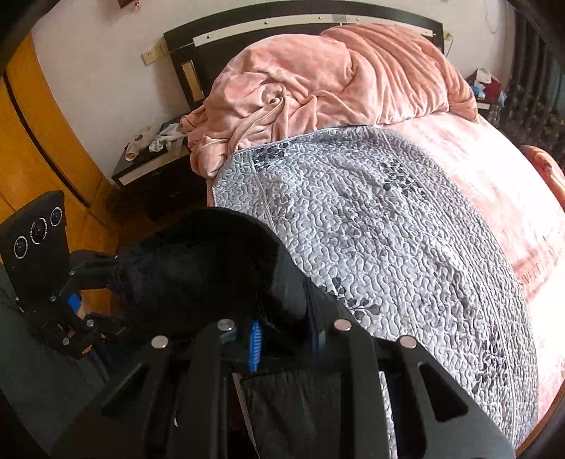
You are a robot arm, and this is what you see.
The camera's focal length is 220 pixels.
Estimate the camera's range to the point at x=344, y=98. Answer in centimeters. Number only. 62.7
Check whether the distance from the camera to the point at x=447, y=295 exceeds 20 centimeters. yep
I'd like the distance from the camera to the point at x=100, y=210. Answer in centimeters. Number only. 111.0
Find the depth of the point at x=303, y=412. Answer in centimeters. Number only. 28.5
